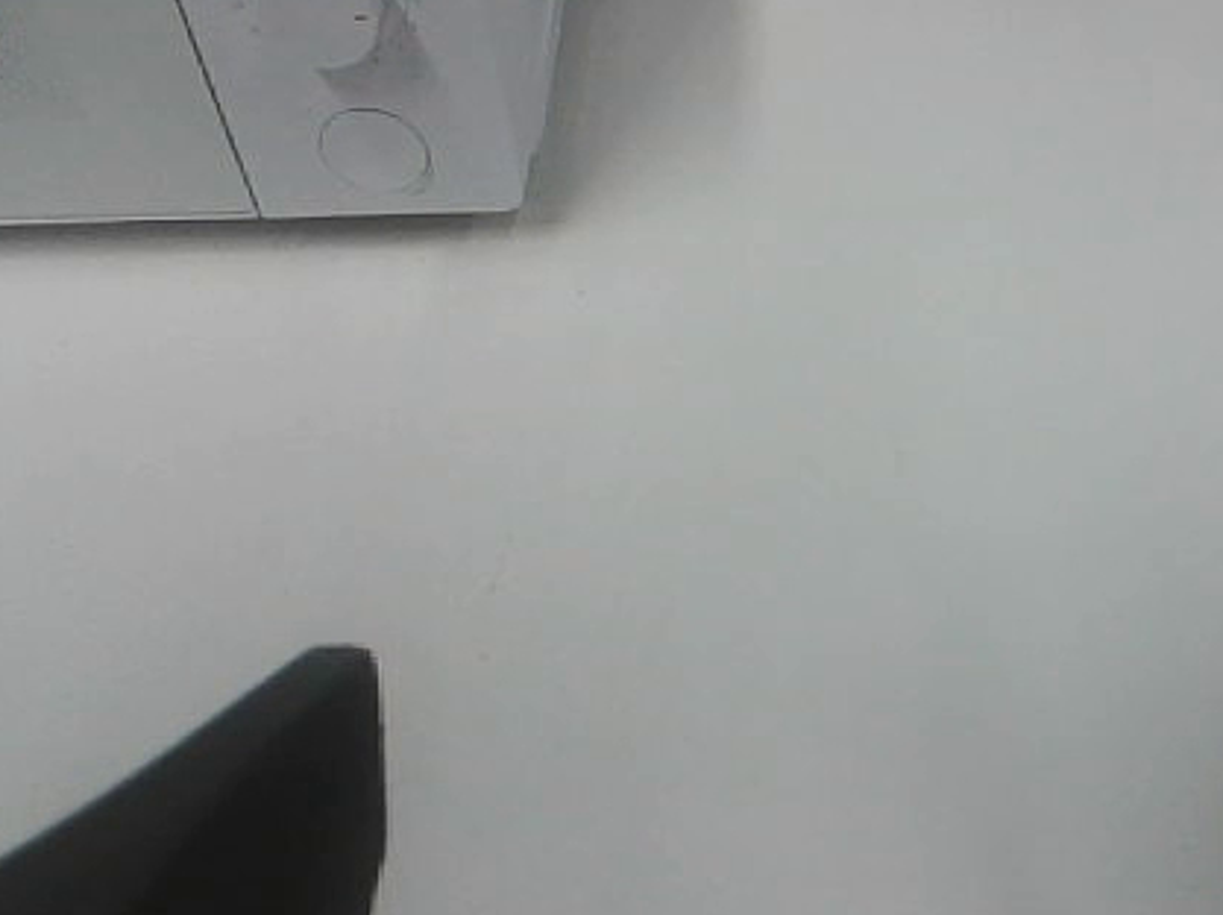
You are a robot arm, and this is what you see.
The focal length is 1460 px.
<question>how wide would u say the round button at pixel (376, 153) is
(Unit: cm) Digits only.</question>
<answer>3.5</answer>
